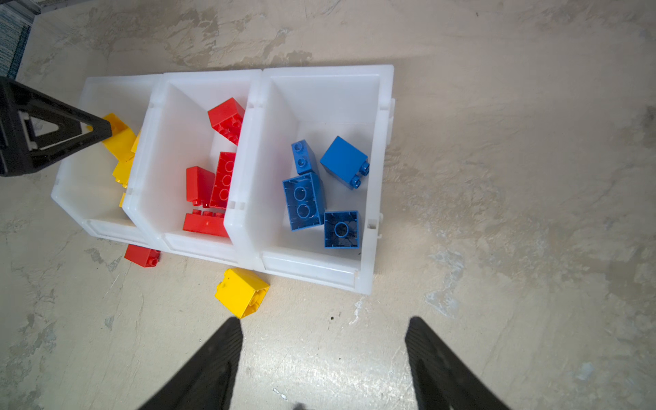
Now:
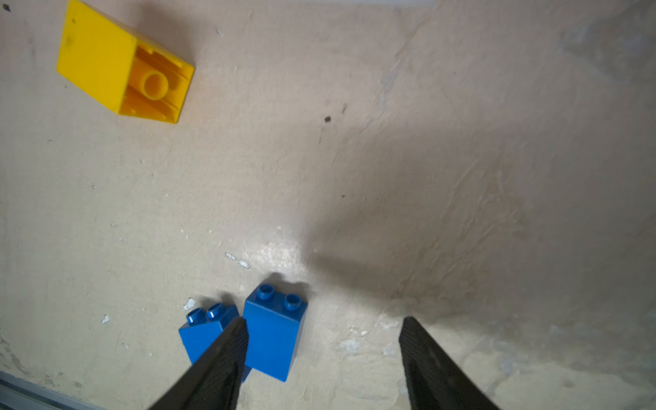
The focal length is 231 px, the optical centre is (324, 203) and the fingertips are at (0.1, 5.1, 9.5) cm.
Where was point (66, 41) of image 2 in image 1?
[222, 285]
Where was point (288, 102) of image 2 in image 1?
[313, 307]
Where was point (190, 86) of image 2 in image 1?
[266, 294]
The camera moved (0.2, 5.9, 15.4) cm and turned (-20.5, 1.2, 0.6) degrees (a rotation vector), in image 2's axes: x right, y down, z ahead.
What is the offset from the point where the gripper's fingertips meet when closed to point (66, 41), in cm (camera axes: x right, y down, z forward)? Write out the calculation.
Same point in image 1: (222, 285)
Lens distortion: small, but non-square pixels can throw off triangulation
Depth ≈ 10.3 cm
Right of the camera ≈ -11.6 cm
Down from the camera ≈ -6.8 cm
Offset = (right, down, depth) - fingertips = (-11.6, -6.8, 10.3) - (0.1, 5.1, 9.5) = (-11.7, -11.9, 0.8) cm
Between the fingers? no
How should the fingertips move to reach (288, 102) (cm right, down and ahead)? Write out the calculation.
Same point in image 1: (313, 307)
Lens distortion: small, but non-square pixels can throw off triangulation
Depth ≈ 11.8 cm
Right of the camera ≈ -1.8 cm
Down from the camera ≈ -4.8 cm
Offset = (right, down, depth) - fingertips = (-1.8, -4.8, 11.8) - (0.1, 5.1, 9.5) = (-1.9, -9.9, 2.3) cm
Between the fingers? no
